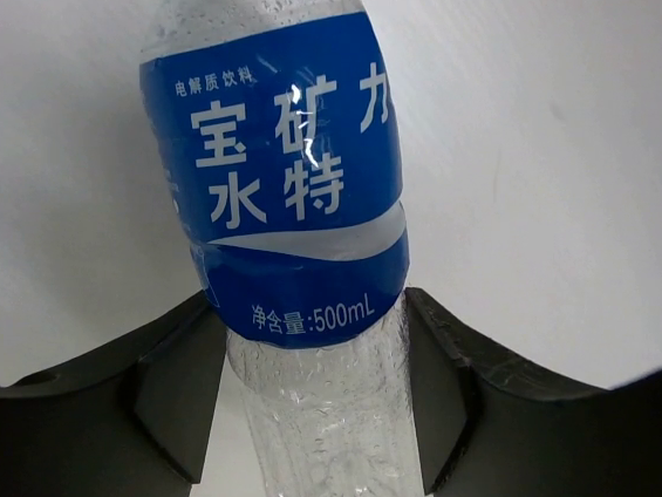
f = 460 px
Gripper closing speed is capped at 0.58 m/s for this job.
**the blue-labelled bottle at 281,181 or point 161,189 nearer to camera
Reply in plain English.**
Between point 161,189 and the blue-labelled bottle at 281,181, the nearer to the camera turns out to be the blue-labelled bottle at 281,181.

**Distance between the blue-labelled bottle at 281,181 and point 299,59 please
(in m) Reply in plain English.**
A straight line from the blue-labelled bottle at 281,181 to point 299,59 would be 0.023 meters long.

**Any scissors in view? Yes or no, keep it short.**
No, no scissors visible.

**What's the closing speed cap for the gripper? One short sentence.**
The gripper closing speed is capped at 0.58 m/s.

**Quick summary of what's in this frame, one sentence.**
A clear plastic drink bottle with a blue label and white Chinese text sits between two black gripper fingers, against a plain pale surface.

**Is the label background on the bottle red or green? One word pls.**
Blue

